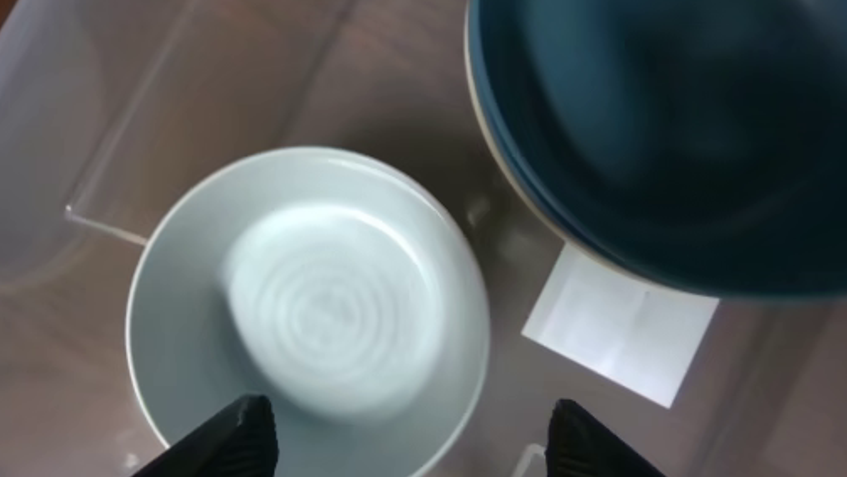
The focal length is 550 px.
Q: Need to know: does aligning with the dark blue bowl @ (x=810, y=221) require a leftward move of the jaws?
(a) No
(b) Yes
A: a
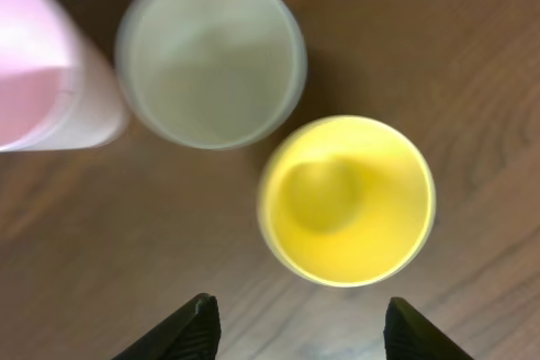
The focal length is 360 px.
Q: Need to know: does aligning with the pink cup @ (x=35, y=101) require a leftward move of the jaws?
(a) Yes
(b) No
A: a
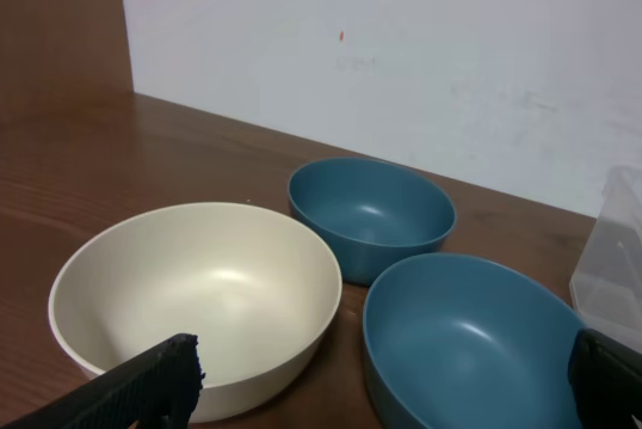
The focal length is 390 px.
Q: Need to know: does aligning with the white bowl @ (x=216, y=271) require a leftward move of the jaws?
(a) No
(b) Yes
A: b
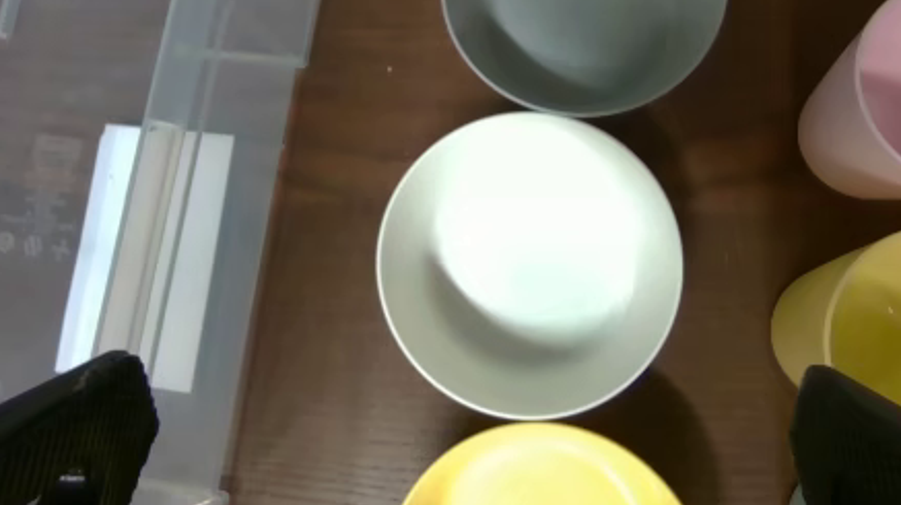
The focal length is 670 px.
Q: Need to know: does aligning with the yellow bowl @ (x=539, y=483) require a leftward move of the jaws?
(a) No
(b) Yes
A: a
